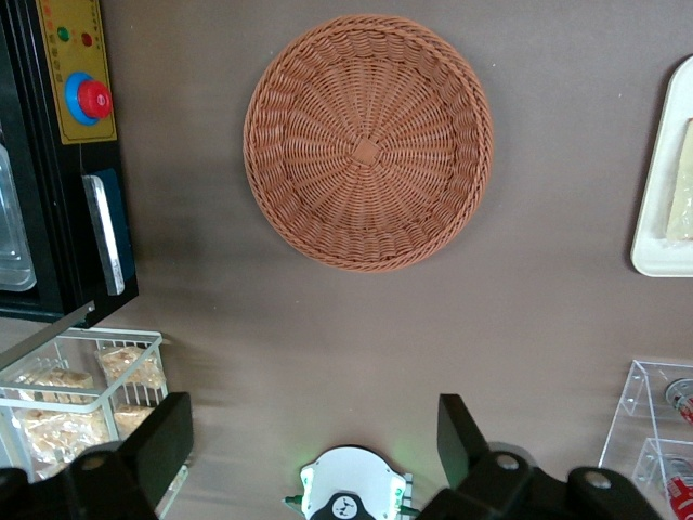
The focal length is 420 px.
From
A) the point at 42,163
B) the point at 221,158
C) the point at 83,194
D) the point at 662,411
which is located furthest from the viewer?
the point at 662,411

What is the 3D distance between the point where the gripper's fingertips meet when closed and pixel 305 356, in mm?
528

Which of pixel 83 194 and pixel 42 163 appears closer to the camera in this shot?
pixel 42 163

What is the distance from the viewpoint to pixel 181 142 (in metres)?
0.572

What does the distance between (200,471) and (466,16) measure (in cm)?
87.0

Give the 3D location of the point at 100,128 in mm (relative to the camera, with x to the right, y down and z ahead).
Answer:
(-311, -171, 520)

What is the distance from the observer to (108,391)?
1.852 ft

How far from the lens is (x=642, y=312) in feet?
1.899

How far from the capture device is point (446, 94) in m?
0.487

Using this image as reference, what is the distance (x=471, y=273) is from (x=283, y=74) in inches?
14.04

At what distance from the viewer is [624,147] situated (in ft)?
1.657

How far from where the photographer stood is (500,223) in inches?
21.99

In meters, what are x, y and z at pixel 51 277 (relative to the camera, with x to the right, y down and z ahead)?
(-0.355, 0.015, 0.496)

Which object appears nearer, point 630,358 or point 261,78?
point 261,78

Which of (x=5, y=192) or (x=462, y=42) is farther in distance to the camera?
(x=5, y=192)

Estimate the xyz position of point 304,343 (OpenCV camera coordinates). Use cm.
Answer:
(-7.1, 12.5, 67.1)

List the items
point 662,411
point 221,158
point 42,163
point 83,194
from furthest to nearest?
1. point 662,411
2. point 221,158
3. point 83,194
4. point 42,163

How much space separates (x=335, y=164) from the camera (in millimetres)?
543

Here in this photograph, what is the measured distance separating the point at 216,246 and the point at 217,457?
428 millimetres

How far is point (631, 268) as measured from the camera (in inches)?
21.96

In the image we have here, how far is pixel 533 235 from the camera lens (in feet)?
1.833

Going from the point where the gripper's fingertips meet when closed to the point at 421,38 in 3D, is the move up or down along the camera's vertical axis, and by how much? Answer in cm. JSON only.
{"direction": "up", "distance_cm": 29.2}

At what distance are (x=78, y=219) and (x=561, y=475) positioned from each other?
81.9 cm

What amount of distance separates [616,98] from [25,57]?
25.11 inches

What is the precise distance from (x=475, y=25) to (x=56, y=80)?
0.467m

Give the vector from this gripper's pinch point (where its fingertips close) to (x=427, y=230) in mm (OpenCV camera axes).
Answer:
(112, -98, 377)

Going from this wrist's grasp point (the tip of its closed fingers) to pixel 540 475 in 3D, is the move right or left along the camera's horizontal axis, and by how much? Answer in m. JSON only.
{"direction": "right", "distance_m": 0.061}
